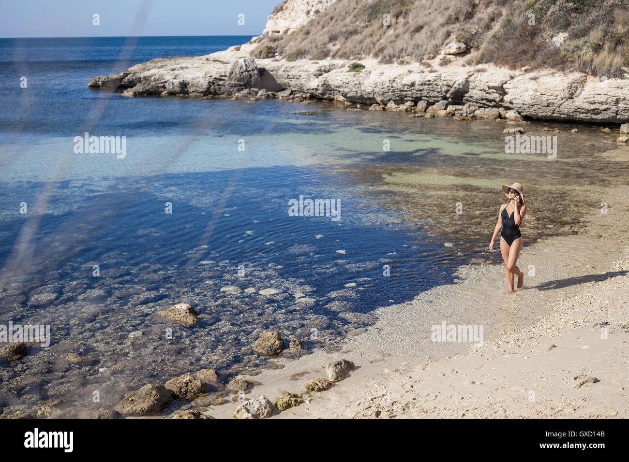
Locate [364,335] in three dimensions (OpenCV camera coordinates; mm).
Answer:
(738, 1552, 7812)

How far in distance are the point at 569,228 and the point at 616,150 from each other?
10794 mm

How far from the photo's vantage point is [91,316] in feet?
27.8

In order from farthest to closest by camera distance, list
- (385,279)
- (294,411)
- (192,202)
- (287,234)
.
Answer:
1. (192,202)
2. (287,234)
3. (385,279)
4. (294,411)

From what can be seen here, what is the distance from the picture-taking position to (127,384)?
22.0 ft

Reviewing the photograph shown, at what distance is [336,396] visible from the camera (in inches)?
243

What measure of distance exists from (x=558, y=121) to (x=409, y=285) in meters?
21.2

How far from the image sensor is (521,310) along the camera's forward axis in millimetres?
8234

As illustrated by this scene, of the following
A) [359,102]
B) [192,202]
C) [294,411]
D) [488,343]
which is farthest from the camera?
[359,102]

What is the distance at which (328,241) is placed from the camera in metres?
11.7

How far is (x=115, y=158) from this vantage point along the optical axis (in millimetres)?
20812

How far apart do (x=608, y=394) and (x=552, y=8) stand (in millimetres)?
29718

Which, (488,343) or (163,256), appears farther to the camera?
(163,256)

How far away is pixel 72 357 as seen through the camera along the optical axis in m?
7.32

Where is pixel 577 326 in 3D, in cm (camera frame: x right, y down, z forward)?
(362, 132, 722)

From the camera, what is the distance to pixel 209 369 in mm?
6895

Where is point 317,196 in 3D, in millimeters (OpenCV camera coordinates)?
(78, -1011, 15344)

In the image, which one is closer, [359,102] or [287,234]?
[287,234]

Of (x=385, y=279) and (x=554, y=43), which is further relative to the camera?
(x=554, y=43)

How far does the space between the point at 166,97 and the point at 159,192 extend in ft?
97.8

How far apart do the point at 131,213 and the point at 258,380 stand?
27.7 feet

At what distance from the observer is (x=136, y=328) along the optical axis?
26.6ft

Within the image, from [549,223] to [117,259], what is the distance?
387 inches
